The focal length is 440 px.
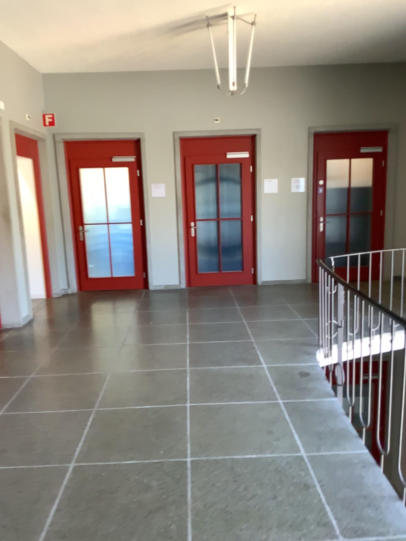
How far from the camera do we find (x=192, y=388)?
357cm

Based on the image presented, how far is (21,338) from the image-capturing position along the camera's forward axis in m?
4.88

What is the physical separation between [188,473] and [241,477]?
0.29 meters

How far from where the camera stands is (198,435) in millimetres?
2879

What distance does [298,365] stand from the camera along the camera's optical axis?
3.92 metres

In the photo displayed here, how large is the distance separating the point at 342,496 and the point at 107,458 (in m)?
1.33

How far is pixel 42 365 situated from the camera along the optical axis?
410cm

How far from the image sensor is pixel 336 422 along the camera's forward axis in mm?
2973

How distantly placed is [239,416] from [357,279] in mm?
2200

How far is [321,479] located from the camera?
7.90 ft

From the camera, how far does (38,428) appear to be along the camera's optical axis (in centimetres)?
301

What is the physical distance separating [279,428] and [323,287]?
4.01 feet

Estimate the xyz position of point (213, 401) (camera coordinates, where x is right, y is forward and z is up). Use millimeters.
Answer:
(86, 3342, -1030)

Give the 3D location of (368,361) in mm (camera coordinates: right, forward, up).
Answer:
(1005, 2695, -587)

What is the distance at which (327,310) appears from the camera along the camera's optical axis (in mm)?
3484

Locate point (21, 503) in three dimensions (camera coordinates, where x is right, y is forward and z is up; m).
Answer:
(-0.93, 2.28, -1.22)

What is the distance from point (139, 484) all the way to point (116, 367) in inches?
66.2
